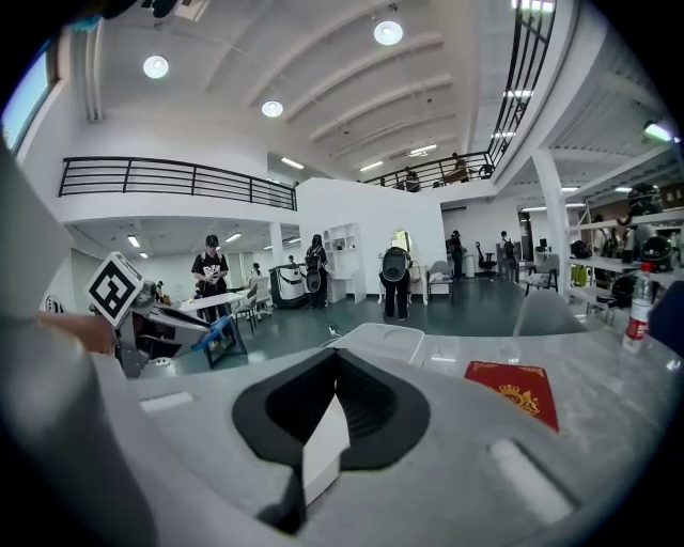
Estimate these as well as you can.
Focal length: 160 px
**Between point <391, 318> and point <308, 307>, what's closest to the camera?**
point <391, 318>

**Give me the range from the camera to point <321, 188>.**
13.6 feet

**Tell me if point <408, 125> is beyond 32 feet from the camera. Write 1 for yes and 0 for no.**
0

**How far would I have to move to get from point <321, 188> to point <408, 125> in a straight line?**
12.8 feet

